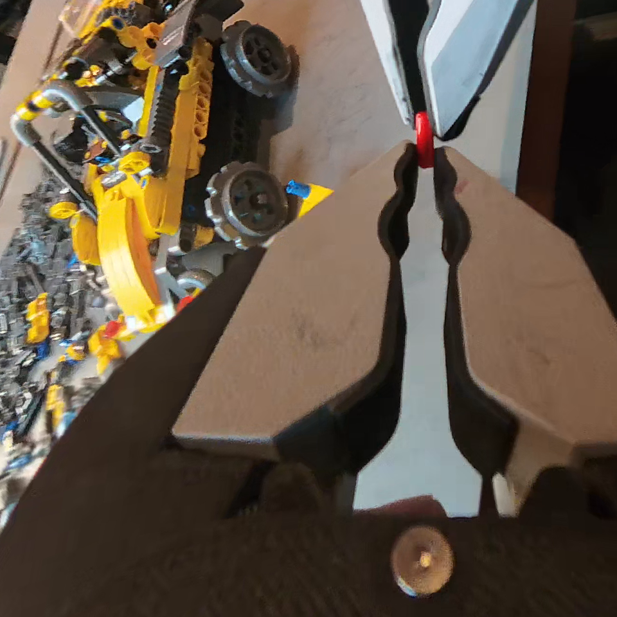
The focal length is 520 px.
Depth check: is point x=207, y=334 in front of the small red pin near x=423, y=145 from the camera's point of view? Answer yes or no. yes
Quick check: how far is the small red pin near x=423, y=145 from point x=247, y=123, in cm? 15.7
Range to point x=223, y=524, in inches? 2.5
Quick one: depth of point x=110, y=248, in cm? 26.2
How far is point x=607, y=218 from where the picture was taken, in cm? 22.4
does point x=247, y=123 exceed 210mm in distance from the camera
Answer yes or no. yes
